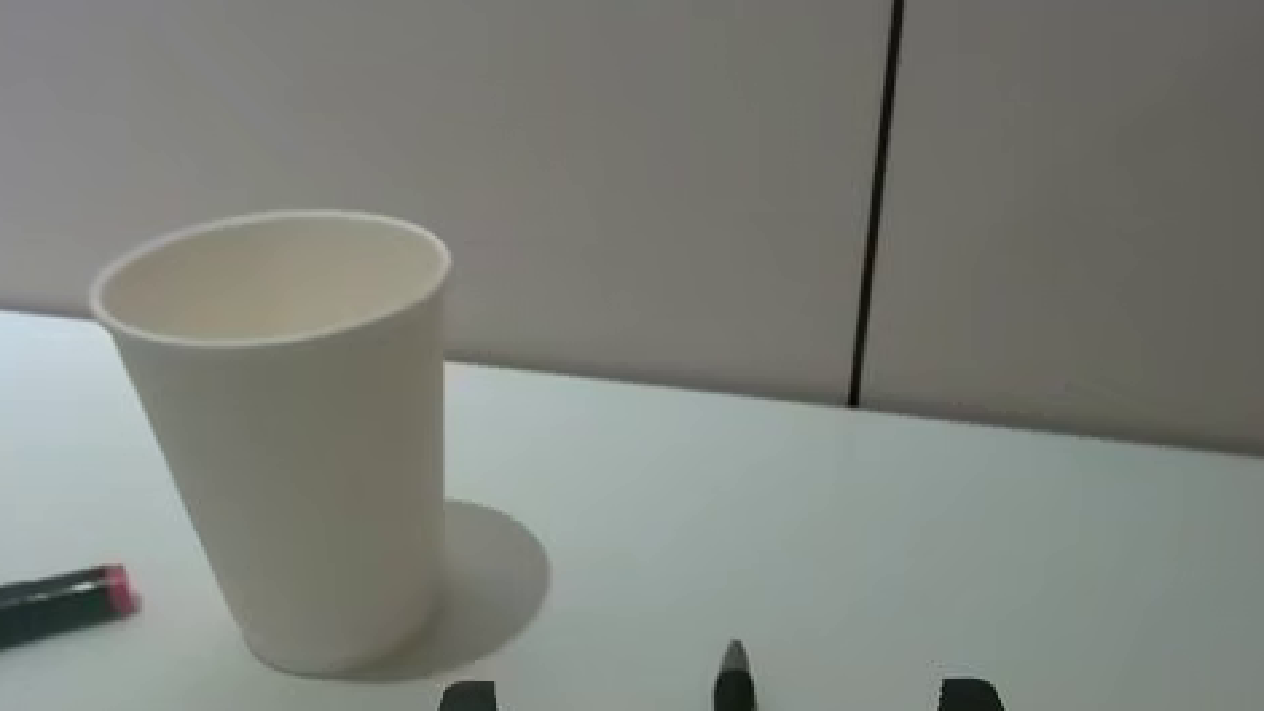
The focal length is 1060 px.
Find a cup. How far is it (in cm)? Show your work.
Pixel: (256, 307)
Endpoints: (240, 218), (426, 619)
Size in the image = √((426 − 240)² + (619 − 218)²) = 442 px
Actual size ≈ 12.8 cm
Distance = focal length × actual size ÷ size in the image = 1060 × 12.8 ÷ 442 = 30.7 cm
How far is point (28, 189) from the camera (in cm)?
48.3
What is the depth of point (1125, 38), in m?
0.35
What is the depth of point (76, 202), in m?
0.48
